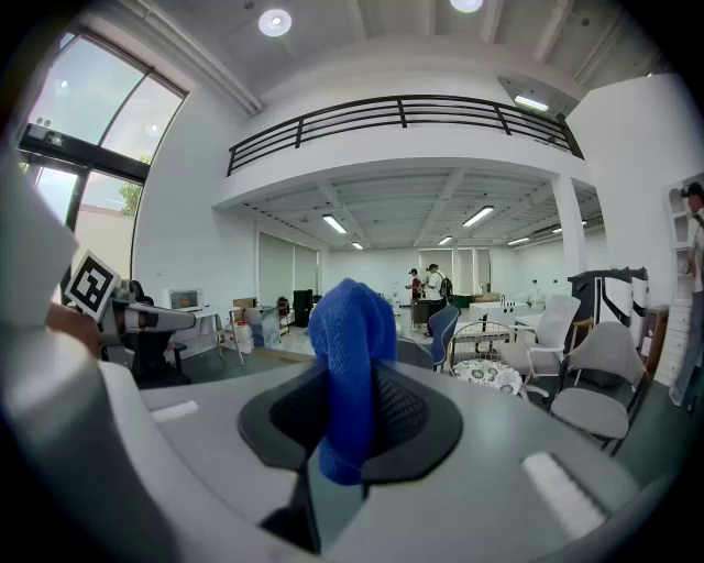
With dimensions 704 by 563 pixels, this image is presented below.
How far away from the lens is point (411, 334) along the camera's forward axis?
145.24 inches

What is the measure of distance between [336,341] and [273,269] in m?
4.587

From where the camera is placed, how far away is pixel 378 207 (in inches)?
136.95

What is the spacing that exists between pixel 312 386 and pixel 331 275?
603.3 cm

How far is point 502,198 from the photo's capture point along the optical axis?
252.3cm

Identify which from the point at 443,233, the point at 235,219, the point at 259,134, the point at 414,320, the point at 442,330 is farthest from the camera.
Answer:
the point at 443,233

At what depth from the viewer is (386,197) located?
9.812ft

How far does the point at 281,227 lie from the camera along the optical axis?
4208 millimetres

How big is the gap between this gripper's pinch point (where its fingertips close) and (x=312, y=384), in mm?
32

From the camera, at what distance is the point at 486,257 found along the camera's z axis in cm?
474.6

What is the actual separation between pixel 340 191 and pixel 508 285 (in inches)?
237.00

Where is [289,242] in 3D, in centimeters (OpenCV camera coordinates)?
(-200.6, -106.0, 482.2)

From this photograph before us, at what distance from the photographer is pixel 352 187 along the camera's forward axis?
2.632 metres

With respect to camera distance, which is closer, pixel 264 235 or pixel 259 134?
pixel 259 134

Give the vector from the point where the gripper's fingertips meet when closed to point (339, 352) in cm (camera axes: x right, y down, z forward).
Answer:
(-0.3, -0.9, -1.4)

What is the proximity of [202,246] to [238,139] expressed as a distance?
2.271 metres

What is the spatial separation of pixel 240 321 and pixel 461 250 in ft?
20.391

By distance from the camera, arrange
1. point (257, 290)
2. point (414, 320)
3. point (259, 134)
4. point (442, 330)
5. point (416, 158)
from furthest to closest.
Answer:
point (414, 320), point (257, 290), point (259, 134), point (416, 158), point (442, 330)

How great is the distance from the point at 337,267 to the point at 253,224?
324.6cm

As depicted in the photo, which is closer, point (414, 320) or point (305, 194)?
point (305, 194)

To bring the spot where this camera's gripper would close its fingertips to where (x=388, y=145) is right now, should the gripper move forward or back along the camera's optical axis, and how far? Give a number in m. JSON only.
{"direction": "forward", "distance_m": 1.479}

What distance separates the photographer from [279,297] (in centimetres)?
440.2

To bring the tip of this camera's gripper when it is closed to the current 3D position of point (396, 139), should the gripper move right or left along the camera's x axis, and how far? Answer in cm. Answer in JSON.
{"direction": "right", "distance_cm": 47.6}

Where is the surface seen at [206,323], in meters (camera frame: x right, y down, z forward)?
(-1.944, 0.608, 1.694)

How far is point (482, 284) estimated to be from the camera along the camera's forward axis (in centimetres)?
479.5

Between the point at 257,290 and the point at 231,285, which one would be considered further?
the point at 257,290

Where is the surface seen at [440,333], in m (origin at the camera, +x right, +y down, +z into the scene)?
(0.657, 0.439, 1.173)
